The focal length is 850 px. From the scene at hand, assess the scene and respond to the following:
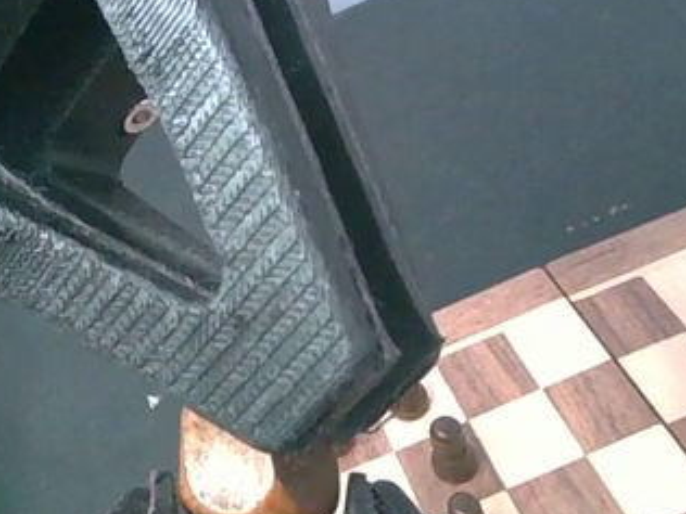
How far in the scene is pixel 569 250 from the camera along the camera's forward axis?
400mm

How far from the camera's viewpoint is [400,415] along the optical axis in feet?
1.08

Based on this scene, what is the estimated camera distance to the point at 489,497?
303mm

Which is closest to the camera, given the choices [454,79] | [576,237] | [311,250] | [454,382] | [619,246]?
[311,250]

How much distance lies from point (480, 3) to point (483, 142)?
0.14 metres

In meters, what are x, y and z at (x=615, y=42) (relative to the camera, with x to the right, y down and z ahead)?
(0.152, -0.121, 0.495)

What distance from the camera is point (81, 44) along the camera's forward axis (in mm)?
110

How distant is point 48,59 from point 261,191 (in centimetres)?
5.1

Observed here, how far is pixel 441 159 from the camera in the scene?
0.46 m

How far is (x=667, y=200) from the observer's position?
40.8 cm

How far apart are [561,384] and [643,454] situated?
0.124ft

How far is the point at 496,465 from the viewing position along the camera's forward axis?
31.0 cm

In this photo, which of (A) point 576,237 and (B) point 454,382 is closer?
(B) point 454,382

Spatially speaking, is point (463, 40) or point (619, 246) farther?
point (463, 40)

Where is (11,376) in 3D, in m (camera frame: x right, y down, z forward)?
(-0.172, 0.062, 0.427)

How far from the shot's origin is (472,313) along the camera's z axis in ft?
1.18

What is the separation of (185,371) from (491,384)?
0.26 meters

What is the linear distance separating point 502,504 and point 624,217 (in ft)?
0.54

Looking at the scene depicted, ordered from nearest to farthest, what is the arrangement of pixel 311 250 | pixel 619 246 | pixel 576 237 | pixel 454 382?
pixel 311 250 → pixel 454 382 → pixel 619 246 → pixel 576 237

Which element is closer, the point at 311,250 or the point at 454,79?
the point at 311,250

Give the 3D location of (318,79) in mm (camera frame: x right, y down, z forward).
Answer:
(-3, -20, 95)

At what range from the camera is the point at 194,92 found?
3.05 inches

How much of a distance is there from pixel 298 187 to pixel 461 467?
0.24 metres
